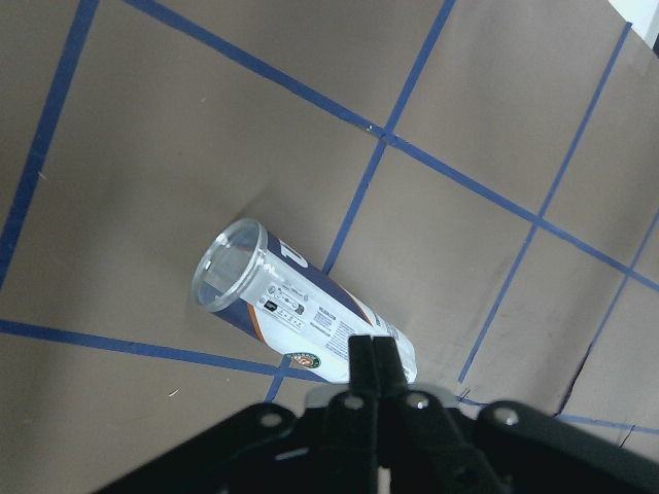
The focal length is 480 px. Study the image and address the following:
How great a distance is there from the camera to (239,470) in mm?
102

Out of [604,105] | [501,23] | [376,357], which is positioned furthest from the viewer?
[604,105]

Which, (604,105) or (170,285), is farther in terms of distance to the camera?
(604,105)

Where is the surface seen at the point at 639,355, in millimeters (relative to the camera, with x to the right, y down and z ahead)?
(494, 180, 784)

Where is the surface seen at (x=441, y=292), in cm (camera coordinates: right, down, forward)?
(11.2, 5.1, 52.1)

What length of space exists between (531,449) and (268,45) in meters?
0.335

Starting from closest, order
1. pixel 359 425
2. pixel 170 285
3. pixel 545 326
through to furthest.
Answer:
pixel 359 425
pixel 170 285
pixel 545 326

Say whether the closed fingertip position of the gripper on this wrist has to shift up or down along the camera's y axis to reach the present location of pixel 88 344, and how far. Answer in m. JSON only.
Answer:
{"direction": "down", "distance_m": 0.035}

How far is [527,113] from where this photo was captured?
497mm

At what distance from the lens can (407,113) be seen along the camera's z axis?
16.85 inches

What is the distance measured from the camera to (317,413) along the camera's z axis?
0.367 feet

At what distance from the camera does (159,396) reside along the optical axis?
1.318 ft

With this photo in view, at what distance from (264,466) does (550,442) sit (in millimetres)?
61

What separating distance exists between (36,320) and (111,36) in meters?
0.201

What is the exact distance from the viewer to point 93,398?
14.79 inches

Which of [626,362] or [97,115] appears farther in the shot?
[626,362]

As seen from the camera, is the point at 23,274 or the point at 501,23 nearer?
the point at 23,274

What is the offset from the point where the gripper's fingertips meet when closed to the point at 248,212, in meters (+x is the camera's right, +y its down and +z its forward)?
(-0.083, -0.065, 0.230)

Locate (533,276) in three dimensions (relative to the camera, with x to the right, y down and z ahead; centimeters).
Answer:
(23.9, 3.8, 58.8)

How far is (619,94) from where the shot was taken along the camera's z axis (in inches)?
21.84

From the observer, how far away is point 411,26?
40.2 cm

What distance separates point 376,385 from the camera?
0.125 meters

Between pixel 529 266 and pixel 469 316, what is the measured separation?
0.328 feet

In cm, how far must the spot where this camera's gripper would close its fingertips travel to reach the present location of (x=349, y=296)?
24.5

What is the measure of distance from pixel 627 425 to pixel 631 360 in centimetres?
15.3

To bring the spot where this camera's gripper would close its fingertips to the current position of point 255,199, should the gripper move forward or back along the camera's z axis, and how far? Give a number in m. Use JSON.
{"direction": "forward", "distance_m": 0.227}

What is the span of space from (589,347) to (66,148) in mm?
701
